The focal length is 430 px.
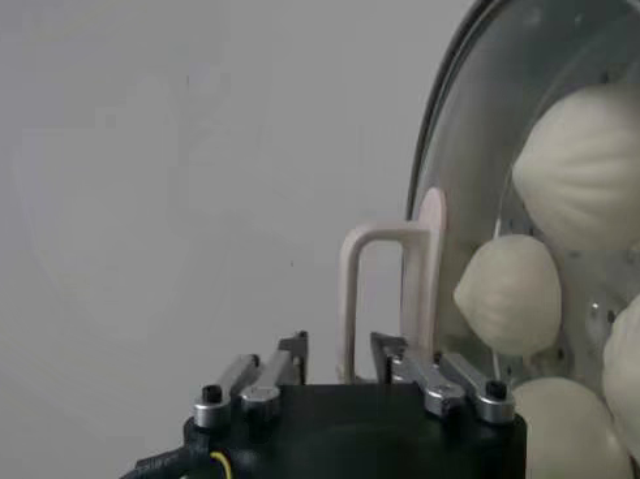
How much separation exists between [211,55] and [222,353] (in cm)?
38.0

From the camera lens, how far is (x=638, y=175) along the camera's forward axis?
0.547 feet

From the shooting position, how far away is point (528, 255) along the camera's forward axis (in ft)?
0.837

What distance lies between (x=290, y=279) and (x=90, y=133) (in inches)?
12.31

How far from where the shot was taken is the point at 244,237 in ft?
1.812

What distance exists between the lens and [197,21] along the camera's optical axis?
1.687ft

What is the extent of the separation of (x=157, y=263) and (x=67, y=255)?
0.394 feet

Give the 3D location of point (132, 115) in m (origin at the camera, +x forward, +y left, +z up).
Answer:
(0.532, 0.235, 0.155)

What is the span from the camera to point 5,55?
52.6 cm

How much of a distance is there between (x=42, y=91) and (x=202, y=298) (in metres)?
0.328

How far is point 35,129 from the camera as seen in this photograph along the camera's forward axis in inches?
21.16

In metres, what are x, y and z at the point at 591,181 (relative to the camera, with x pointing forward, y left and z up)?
(0.175, -0.111, 0.024)

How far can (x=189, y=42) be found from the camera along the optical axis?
0.518 m

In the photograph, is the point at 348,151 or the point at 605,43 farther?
the point at 348,151

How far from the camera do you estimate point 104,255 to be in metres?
0.556

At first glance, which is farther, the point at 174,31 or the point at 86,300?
the point at 86,300

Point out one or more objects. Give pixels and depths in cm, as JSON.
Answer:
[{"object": "cover", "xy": [576, 169], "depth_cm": 17.9}]
